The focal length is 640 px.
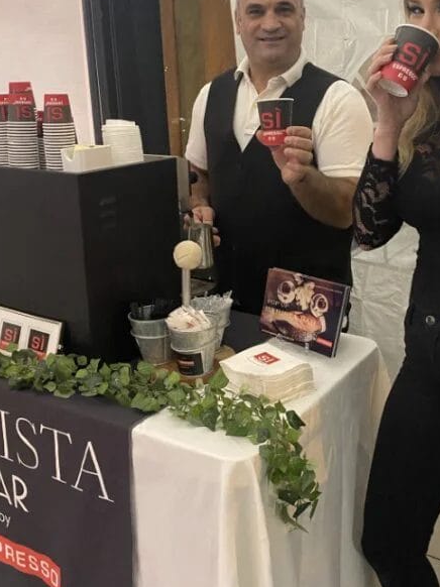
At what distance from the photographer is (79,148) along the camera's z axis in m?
1.19

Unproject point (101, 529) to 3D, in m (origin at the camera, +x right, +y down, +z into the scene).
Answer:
(-0.21, 0.42, 1.21)

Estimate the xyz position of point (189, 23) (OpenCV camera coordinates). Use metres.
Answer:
(-0.15, -1.32, 3.05)

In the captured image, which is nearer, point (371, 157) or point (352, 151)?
point (371, 157)

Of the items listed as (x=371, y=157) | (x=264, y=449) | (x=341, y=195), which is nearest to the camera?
(x=264, y=449)

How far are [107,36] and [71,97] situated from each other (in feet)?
1.34

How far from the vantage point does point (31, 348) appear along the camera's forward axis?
4.37ft

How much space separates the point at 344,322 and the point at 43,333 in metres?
0.65

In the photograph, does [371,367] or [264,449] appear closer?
[264,449]

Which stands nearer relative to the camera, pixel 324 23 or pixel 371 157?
pixel 371 157

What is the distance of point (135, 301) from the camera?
4.48 feet

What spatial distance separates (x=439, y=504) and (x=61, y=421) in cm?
78

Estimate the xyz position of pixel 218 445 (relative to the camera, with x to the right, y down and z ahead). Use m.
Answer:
(0.00, 0.24, 1.05)

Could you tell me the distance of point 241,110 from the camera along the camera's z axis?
1847mm

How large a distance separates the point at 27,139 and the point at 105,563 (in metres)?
0.81

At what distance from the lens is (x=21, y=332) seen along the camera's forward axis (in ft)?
4.44

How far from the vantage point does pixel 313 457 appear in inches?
46.5

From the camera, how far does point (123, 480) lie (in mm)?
1144

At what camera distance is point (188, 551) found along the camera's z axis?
3.61 ft

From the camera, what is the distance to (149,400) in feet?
3.78

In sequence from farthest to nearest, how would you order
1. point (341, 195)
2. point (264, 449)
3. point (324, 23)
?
point (324, 23), point (341, 195), point (264, 449)

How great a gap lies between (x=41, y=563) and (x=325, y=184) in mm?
1034

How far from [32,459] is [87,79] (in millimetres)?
2077
